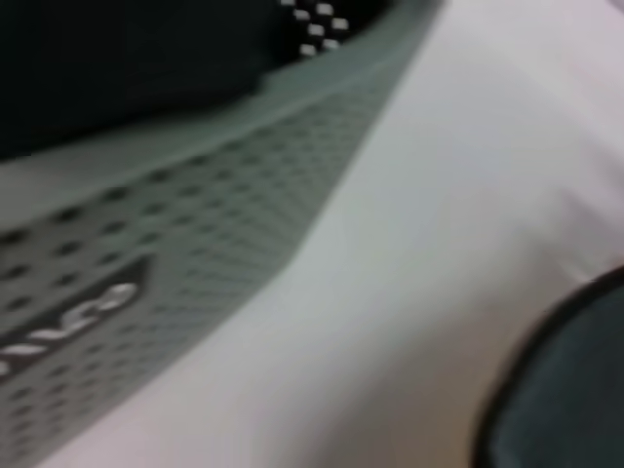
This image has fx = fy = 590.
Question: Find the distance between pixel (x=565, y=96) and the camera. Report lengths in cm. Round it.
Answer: 56 centimeters

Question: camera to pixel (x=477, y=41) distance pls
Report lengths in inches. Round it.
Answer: 22 inches

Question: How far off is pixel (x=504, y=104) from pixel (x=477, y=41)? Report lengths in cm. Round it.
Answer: 8 centimeters

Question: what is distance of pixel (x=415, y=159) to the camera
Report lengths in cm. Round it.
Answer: 46 centimeters

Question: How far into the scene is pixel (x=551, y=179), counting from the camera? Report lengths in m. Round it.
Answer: 0.48 meters

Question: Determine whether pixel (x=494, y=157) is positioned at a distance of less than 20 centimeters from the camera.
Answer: No

